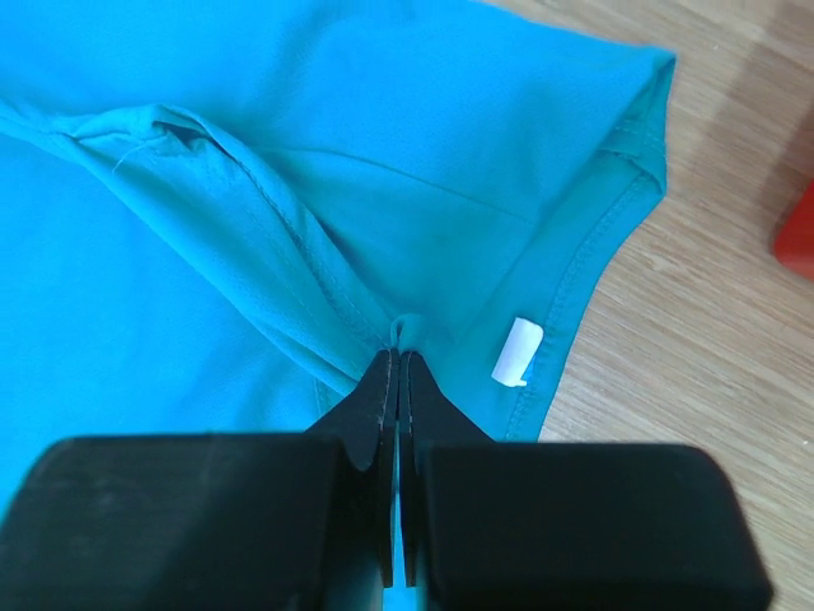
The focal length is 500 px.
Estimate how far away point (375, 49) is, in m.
0.19
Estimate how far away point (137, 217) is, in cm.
20.8
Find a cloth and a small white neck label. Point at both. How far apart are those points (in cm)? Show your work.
Cloth: pixel (258, 194), depth ≈ 19.5 cm
Small white neck label: pixel (524, 340), depth ≈ 19.2 cm
Gap in the image plane ≈ 11.8 cm
Depth gap = 19.5 - 19.2 = 0.3 cm
Distance = √(gap in the image plane² + depth gap²) = √(11.8² + 0.3²) = 11.8 cm
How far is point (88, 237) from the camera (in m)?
0.21
